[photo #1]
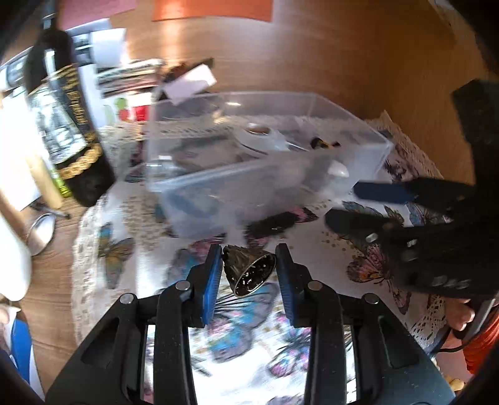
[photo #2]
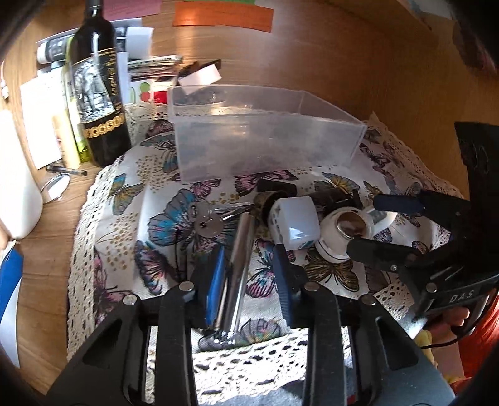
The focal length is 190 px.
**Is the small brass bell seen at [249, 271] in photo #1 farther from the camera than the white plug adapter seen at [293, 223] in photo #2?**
No

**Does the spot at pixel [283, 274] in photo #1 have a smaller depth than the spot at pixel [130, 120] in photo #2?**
Yes

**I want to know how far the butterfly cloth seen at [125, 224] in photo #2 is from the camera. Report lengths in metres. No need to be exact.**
0.14 meters

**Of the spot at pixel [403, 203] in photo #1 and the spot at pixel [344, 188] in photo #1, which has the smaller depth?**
The spot at pixel [403, 203] in photo #1

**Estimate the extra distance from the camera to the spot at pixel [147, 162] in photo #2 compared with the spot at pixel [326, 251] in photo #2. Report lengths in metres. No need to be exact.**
0.07 meters

